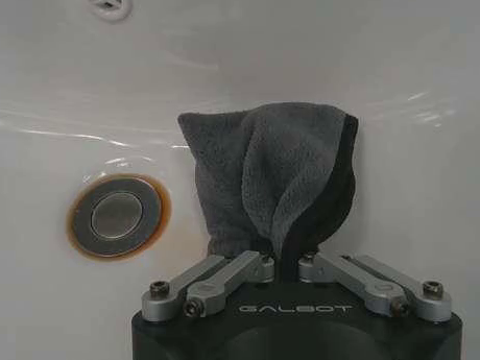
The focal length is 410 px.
Input: Do you know how wide the round metal drain @ 116,218 is in millimeters?
Output: 58 mm
Input: What's the depth of the round metal drain @ 116,218 in this frame in millimeters?
Output: 265 mm
Input: Let me know the depth of the small dark grey towel. (in millimeters)
Output: 184 mm
